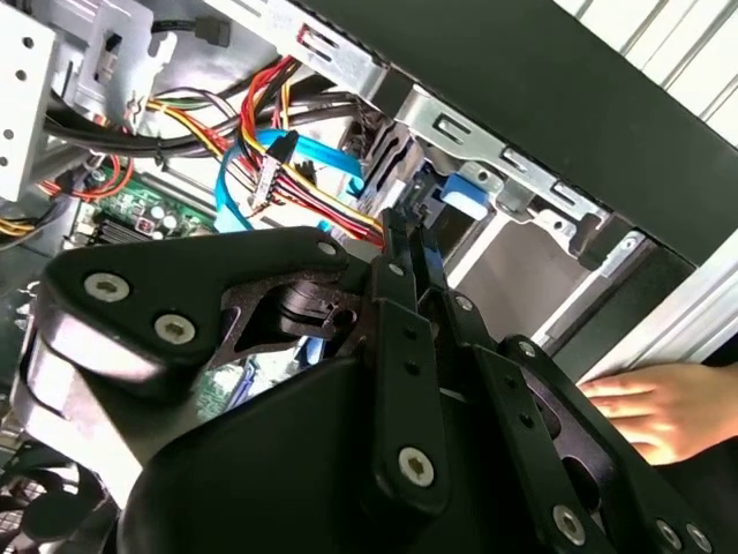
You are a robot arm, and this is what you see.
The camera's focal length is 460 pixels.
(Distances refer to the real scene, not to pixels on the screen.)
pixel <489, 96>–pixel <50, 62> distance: 131 mm
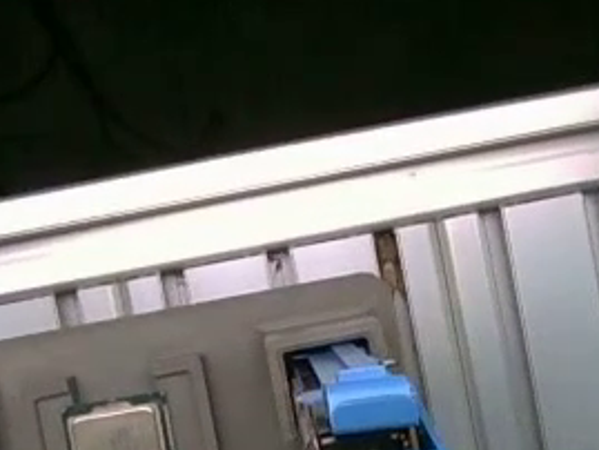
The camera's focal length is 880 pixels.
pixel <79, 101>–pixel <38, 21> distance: 118 mm
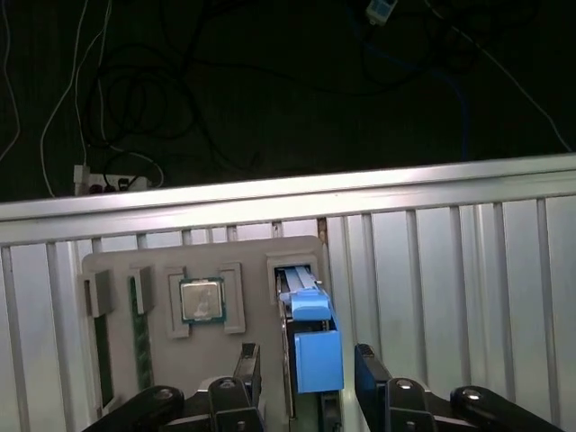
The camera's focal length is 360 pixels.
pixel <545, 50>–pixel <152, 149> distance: 1335 mm
